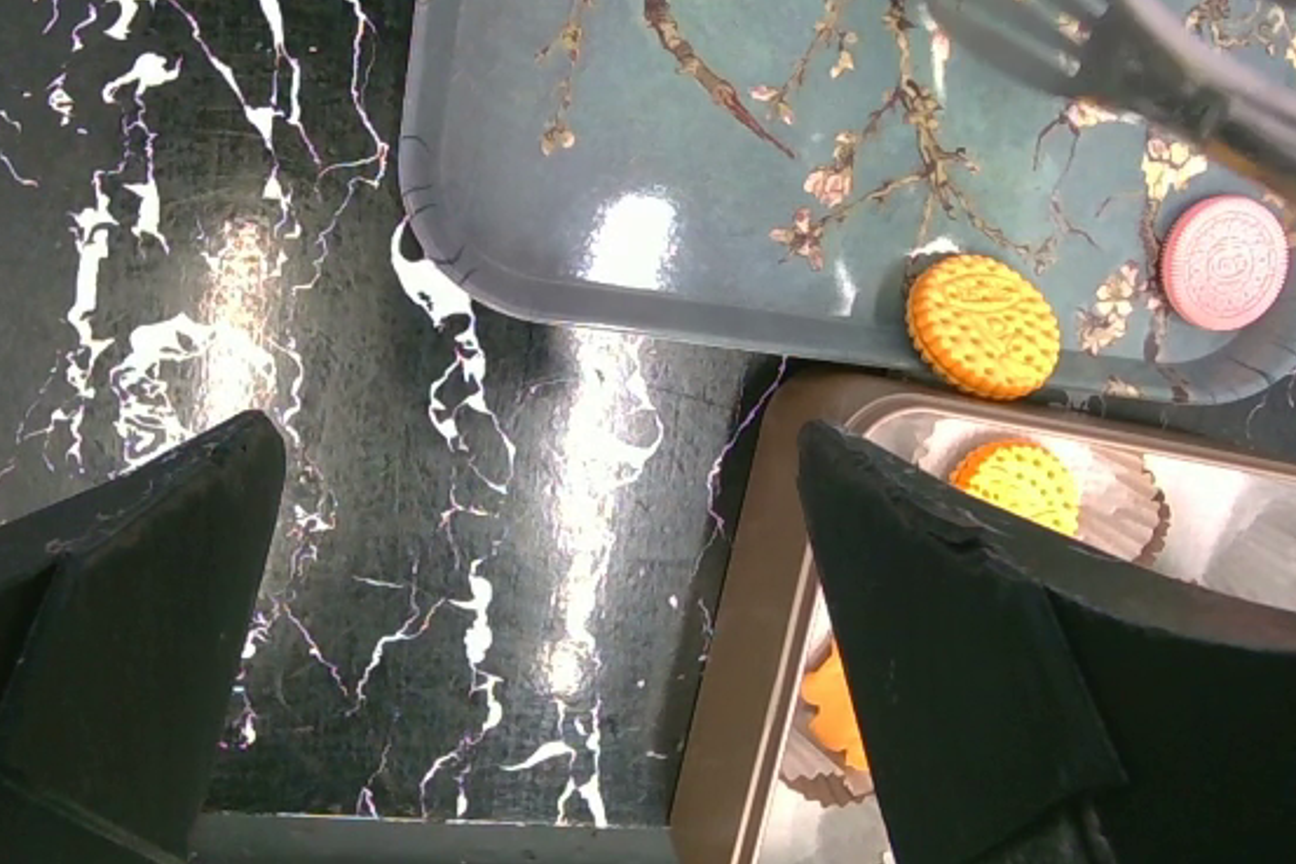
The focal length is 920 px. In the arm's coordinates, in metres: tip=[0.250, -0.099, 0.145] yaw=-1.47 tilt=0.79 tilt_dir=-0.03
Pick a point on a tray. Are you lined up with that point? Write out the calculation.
Tray: pixel (633, 31)
Where the gripper would land if it went straight down: (490, 343)
Gap right in the picture ≈ 0.041 m
Gap up in the picture ≈ 0.094 m
Picture right, in the arm's axes = (cos(yaw), sin(yaw)) = (cos(-1.47), sin(-1.47)) = (0.101, -0.995)
Picture up, in the arm's axes = (-sin(yaw), cos(yaw)) = (0.995, 0.101)
Move = gap right * picture right + gap up * picture up = 0.041 * (0.101, -0.995) + 0.094 * (0.995, 0.101) = (0.098, -0.031) m
Goal = tip + move = (0.250, -0.099) + (0.098, -0.031) = (0.348, -0.130) m
Length of the move = sqrt(0.098^2 + (-0.031)^2) = 0.103 m
Lined up (within 0.02 m)? 0.103 >= 0.02, so no
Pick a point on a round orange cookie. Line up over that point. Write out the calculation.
Round orange cookie: pixel (983, 324)
Where the gripper would land if it went straight down: (490, 343)
Gap right in the picture ≈ 0.145 m
Gap up in the picture ≈ 0.009 m
Picture right, in the arm's axes = (cos(yaw), sin(yaw)) = (cos(-1.47), sin(-1.47)) = (0.101, -0.995)
Picture up, in the arm's axes = (-sin(yaw), cos(yaw)) = (0.995, 0.101)
Move = gap right * picture right + gap up * picture up = 0.145 * (0.101, -0.995) + 0.009 * (0.995, 0.101) = (0.024, -0.143) m
Goal = tip + move = (0.250, -0.099) + (0.024, -0.143) = (0.274, -0.242) m
Length of the move = sqrt(0.024^2 + (-0.143)^2) = 0.145 m
Lined up before moving (within 0.02 m)? 0.145 >= 0.02, so no
